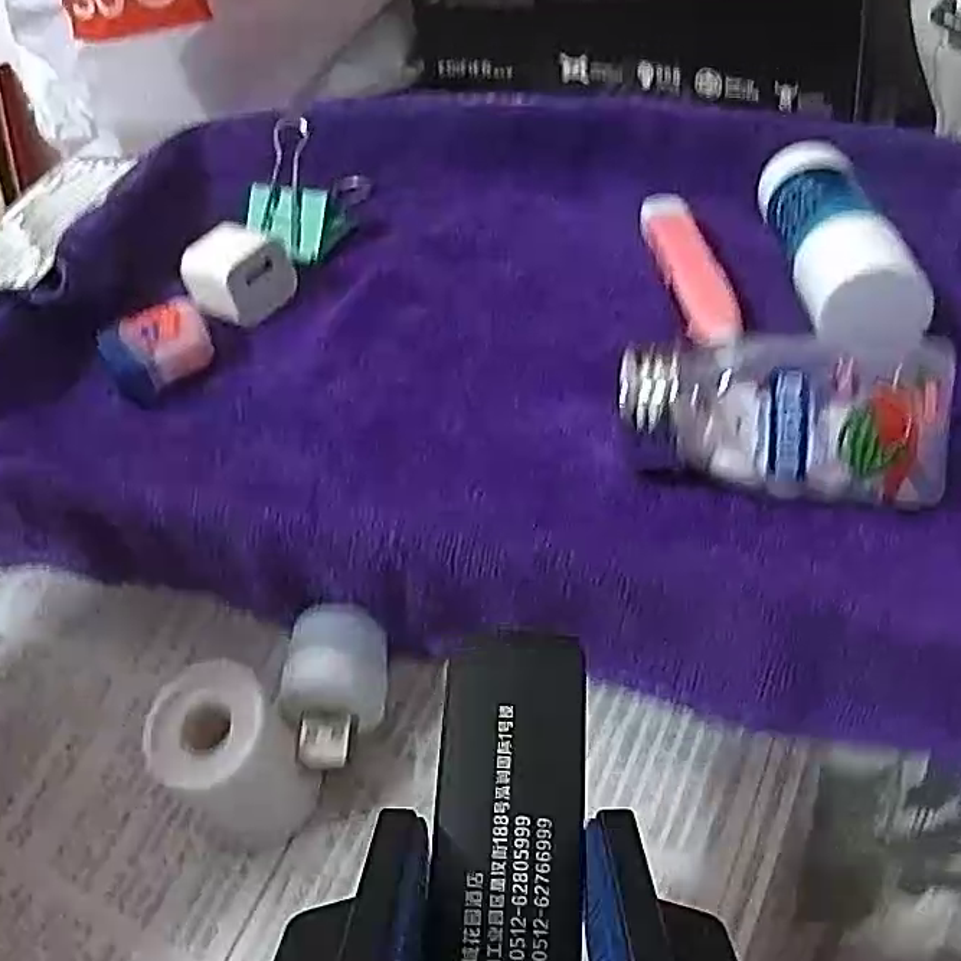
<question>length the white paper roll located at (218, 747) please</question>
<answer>41 mm</answer>
